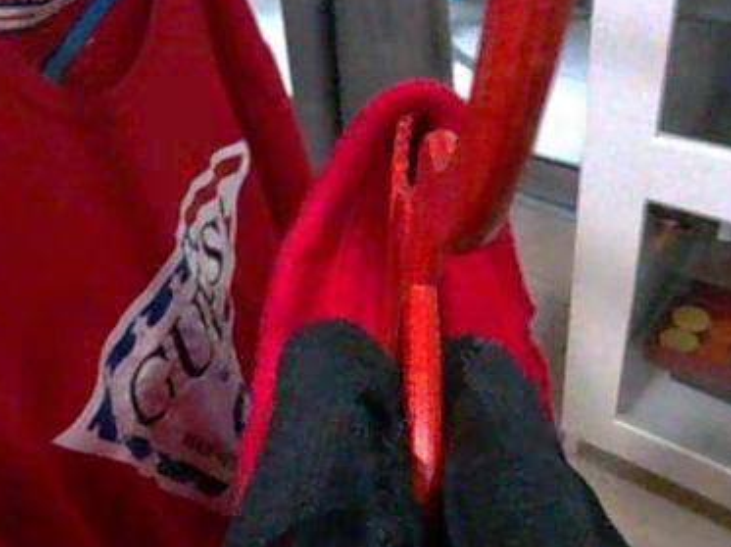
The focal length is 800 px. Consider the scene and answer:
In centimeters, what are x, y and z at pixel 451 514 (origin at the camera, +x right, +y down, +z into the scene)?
(0.7, 2.1, 6.8)

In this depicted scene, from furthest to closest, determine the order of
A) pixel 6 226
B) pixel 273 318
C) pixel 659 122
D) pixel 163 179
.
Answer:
pixel 659 122, pixel 163 179, pixel 6 226, pixel 273 318

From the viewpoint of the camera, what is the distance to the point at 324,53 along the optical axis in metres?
1.131

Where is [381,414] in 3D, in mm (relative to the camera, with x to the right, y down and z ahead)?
(1, 13, 74)

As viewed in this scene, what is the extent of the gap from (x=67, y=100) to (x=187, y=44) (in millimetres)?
95

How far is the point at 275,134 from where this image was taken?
0.459m

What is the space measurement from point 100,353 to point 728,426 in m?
0.791

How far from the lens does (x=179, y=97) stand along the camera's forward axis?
362 mm

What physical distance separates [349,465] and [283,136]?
16.27 inches

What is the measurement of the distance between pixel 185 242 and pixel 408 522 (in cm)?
32.2

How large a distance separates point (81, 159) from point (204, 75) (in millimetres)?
110

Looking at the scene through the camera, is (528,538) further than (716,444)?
No

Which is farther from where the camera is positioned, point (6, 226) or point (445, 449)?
point (6, 226)

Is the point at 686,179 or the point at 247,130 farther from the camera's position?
the point at 686,179

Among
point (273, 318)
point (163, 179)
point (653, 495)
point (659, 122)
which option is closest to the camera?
point (273, 318)

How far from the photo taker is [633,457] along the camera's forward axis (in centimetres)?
93.3

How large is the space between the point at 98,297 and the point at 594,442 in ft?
2.544

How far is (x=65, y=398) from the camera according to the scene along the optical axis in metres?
0.291

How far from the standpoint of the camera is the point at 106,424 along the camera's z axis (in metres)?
0.318

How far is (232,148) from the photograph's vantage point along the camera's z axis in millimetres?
418

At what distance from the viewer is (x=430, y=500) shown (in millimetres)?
71

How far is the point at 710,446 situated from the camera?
888 mm

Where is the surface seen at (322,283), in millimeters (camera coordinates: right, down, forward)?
(-8, 2, 148)
